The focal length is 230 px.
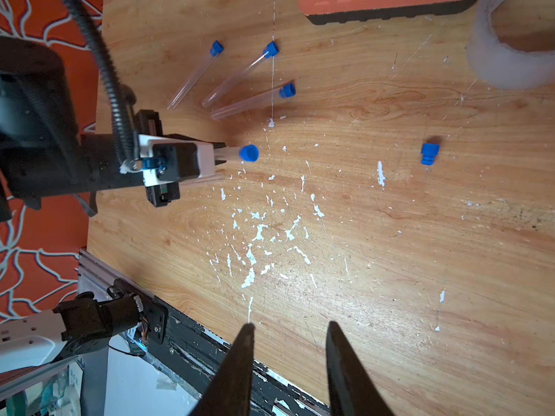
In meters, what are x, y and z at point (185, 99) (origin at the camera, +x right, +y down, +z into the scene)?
(-0.174, -0.194, 0.453)

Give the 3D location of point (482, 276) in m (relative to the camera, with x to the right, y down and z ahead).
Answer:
(0.206, 0.064, 0.223)

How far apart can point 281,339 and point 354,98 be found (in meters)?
0.330

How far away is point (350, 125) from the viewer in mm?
289

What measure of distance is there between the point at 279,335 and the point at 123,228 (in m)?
0.454

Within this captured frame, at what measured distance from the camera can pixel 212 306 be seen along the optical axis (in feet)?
1.400

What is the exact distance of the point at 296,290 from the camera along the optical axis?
0.336m

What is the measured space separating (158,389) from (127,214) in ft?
1.182

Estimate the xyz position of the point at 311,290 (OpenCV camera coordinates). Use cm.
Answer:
(4.8, 10.7, 32.3)

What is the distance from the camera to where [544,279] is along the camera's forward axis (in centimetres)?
20.0

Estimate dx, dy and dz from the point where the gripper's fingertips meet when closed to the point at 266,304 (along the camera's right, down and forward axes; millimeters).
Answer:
(-22, 90, 268)

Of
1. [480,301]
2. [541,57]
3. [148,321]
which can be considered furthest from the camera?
[148,321]

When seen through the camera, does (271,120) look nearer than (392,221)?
No

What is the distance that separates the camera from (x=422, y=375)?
25.3 centimetres

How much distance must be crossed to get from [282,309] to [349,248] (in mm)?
136

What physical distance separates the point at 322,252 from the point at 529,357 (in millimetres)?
217

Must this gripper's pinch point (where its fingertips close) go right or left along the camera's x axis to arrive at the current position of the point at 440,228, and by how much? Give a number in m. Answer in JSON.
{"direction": "right", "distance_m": 0.170}

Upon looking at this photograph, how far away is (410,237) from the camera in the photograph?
256 millimetres

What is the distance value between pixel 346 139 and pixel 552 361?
0.281 m

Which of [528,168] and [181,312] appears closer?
[528,168]

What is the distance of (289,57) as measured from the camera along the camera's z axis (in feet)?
1.094

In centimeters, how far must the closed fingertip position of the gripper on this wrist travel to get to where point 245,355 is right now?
2.4

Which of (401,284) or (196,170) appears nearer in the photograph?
(196,170)

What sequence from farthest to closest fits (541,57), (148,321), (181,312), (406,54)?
1. (148,321)
2. (181,312)
3. (406,54)
4. (541,57)

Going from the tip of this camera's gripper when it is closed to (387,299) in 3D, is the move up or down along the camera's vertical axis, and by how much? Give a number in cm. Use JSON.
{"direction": "down", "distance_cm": 5.2}

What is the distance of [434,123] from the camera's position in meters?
0.241

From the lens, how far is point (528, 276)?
0.205 meters
